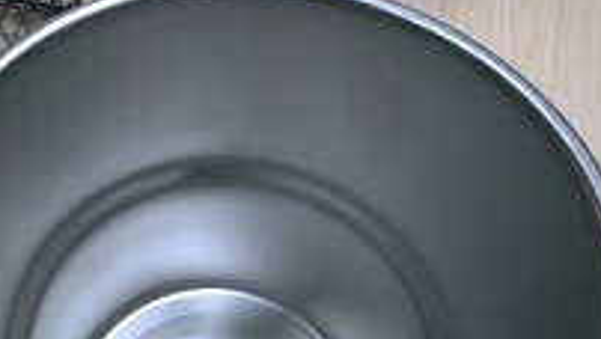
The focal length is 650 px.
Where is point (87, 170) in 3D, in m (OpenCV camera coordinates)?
(-0.030, 0.000, 0.088)

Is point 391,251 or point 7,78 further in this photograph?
point 391,251

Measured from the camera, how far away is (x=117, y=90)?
83 millimetres

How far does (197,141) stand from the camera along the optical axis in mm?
96

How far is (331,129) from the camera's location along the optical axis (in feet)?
0.310

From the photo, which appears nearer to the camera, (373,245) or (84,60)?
(84,60)

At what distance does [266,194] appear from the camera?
0.104 m

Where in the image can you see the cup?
(266, 275)

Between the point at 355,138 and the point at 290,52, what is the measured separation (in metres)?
0.016

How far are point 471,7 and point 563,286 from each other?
0.274 m

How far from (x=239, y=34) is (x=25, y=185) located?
0.034m

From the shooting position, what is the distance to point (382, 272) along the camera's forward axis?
10.1cm

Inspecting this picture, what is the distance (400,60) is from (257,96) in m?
0.020

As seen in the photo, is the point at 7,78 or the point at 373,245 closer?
the point at 7,78

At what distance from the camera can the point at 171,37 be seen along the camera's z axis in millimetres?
82

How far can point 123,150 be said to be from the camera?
0.297ft

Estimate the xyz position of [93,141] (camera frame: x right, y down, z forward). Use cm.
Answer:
(-2.8, -0.4, 8.6)

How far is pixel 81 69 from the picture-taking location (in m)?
0.077
